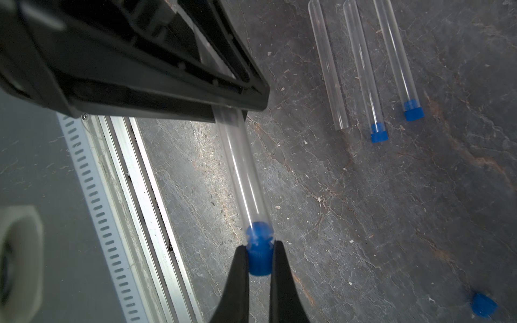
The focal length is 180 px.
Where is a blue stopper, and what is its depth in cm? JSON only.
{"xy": [259, 231], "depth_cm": 8.7}
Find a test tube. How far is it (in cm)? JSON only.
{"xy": [413, 112], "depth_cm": 20.4}
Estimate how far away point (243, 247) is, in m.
0.09
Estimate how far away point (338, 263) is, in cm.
23.7
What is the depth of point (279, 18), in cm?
23.0
